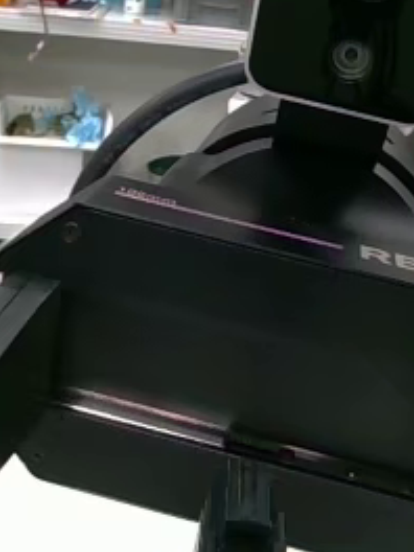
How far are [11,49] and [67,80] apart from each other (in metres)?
0.20

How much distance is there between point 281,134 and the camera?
0.20 m

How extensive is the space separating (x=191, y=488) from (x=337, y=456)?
0.099ft

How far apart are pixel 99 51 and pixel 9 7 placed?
428 millimetres

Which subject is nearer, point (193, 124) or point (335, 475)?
point (335, 475)

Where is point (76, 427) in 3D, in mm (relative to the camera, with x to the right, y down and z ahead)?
(-26, 30, 170)

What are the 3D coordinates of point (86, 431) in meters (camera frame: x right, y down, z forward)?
(-0.024, 0.031, 0.170)

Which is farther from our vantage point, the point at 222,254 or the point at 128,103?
the point at 128,103

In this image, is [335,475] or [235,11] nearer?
[335,475]

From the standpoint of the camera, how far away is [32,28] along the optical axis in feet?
7.62

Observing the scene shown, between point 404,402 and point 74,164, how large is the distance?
245.2 centimetres

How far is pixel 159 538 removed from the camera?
0.64 meters

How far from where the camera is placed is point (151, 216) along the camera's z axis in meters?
0.16

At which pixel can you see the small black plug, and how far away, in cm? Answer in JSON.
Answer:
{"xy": [247, 515], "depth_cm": 12.2}

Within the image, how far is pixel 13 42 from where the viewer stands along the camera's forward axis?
263.8 cm

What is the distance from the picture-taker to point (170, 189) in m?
0.18

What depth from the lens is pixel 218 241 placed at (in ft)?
0.51

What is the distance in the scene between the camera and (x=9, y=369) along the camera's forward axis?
148 millimetres
